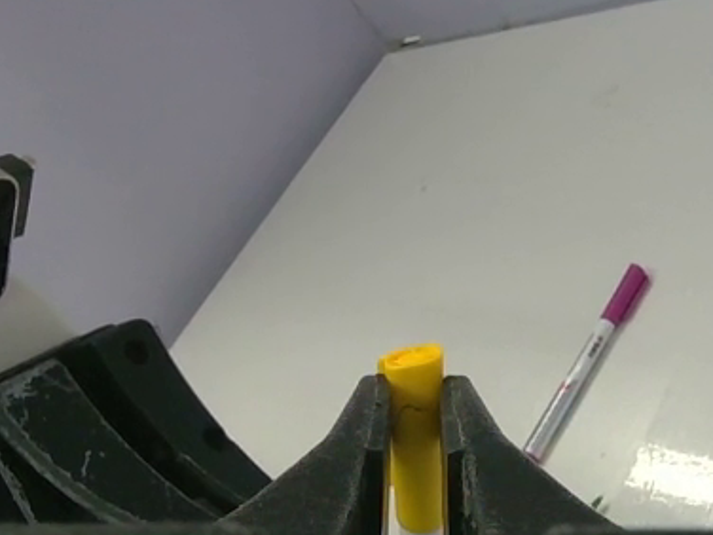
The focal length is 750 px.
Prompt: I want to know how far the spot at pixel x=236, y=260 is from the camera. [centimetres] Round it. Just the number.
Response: 83

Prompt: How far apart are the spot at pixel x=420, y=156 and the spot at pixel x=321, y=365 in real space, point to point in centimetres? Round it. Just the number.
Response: 23

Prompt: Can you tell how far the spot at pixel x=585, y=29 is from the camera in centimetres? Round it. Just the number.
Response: 67

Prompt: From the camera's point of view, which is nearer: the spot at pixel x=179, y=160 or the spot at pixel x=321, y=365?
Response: spot at pixel x=321, y=365

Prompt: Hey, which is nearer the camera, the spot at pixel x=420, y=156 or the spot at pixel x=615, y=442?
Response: spot at pixel x=615, y=442

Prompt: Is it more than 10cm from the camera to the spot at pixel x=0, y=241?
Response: yep

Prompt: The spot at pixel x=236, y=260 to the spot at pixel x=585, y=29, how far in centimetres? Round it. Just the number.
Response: 42

